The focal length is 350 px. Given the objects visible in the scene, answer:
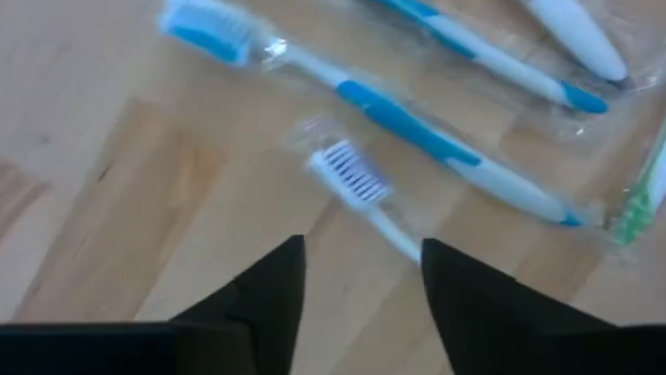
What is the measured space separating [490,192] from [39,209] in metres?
0.184

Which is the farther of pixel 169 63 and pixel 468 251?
pixel 468 251

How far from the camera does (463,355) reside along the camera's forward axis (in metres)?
0.079

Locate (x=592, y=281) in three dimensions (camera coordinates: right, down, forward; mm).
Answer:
(121, 44, 160)

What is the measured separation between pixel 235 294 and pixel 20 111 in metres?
0.126

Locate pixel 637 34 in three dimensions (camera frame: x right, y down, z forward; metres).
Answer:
(0.119, -0.060, 0.135)

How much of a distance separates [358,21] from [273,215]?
0.081 meters

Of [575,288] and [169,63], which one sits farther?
[575,288]

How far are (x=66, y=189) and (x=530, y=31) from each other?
0.191 metres

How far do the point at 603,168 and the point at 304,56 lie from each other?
0.134 metres

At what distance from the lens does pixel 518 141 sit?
0.142 m

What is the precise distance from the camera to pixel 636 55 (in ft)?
0.448

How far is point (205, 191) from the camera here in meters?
0.140

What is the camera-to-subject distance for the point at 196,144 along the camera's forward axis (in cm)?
13.6

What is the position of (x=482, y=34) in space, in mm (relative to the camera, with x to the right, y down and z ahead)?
(56, -57, 130)

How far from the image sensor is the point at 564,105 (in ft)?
0.443

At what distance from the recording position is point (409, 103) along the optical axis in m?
0.135

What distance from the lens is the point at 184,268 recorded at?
0.147m

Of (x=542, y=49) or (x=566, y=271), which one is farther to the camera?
(x=566, y=271)

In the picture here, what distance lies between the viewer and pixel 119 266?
0.475 feet

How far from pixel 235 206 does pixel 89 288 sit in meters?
0.073
